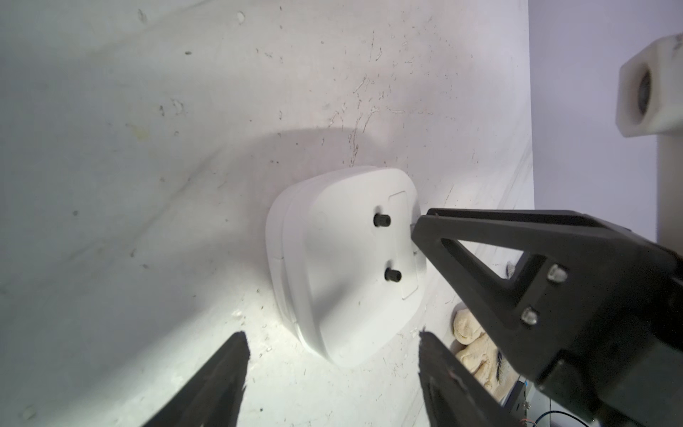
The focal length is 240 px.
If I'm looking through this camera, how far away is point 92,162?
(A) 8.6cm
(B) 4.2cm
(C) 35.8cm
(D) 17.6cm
(A)
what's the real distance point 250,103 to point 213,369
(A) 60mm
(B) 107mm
(B)
